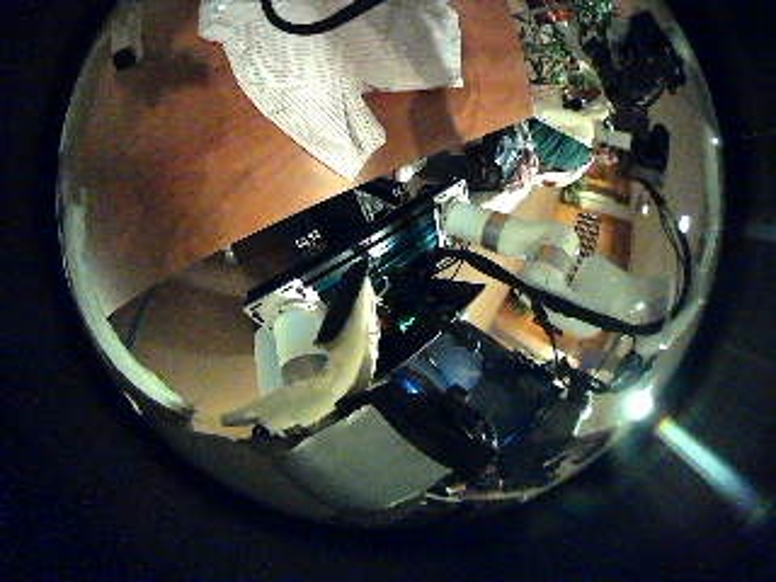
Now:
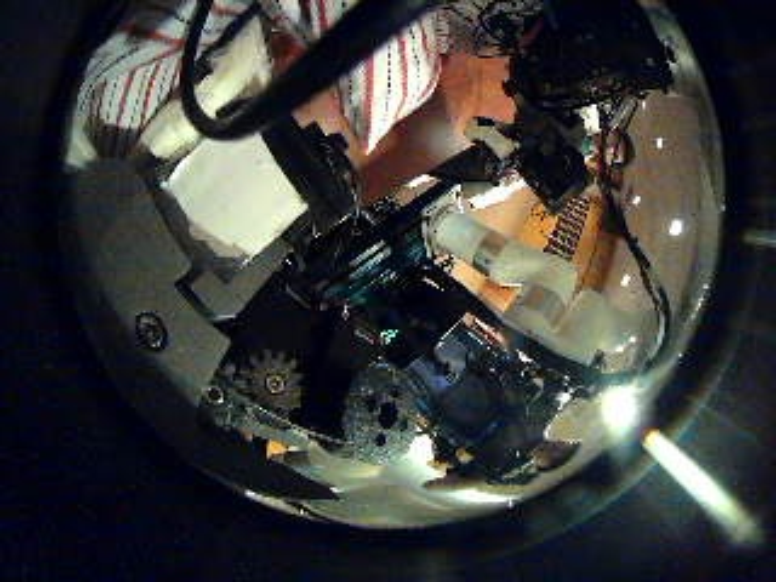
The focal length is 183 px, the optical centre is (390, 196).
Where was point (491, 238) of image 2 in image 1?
[494, 218]
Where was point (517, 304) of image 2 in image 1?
[527, 264]
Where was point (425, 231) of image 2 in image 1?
[437, 218]
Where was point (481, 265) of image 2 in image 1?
[489, 242]
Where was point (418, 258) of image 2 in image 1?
[432, 246]
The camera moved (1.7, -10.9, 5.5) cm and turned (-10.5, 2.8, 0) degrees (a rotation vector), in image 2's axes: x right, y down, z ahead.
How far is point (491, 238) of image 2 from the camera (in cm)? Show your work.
In image 1: (494, 218)
Lens distortion: too large to triangulate
Depth: about 33.0 cm
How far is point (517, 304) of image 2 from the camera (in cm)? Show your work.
In image 1: (527, 264)
Lens distortion: too large to triangulate
Depth: about 23.2 cm
